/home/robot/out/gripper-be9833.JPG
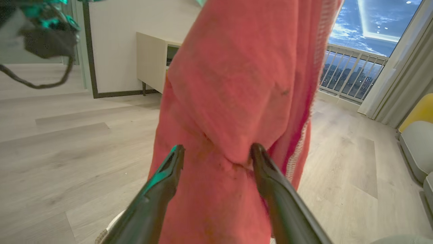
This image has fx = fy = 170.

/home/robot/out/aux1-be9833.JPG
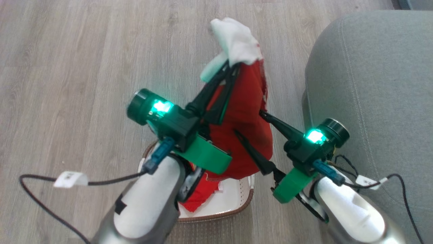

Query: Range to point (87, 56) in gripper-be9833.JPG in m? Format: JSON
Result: {"estimate_m": 1.14}
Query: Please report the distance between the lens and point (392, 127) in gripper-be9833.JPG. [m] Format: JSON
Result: {"estimate_m": 2.49}
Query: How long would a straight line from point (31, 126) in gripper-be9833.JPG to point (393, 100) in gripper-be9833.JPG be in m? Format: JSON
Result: {"estimate_m": 4.07}
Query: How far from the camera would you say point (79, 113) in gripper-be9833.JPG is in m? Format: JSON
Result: {"estimate_m": 1.08}
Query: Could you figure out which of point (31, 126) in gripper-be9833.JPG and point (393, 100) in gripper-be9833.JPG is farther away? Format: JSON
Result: {"estimate": "point (393, 100) in gripper-be9833.JPG"}
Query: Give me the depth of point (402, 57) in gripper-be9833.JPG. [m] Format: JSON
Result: {"estimate_m": 2.34}
